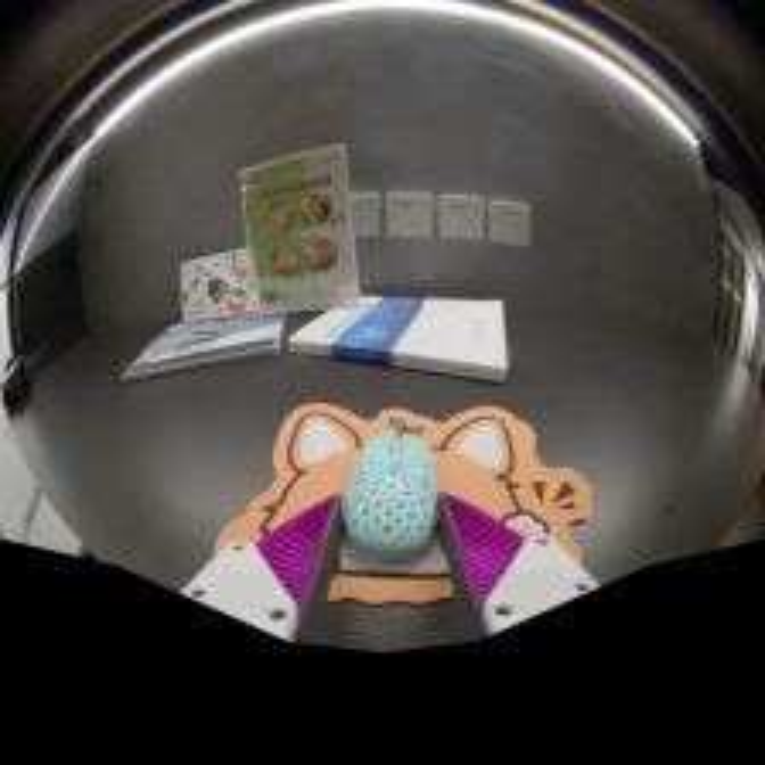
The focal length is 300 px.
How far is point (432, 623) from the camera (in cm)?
12.3
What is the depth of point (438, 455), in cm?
24.1
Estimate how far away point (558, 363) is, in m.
0.380
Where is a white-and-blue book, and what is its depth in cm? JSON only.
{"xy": [459, 339], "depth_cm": 39.4}
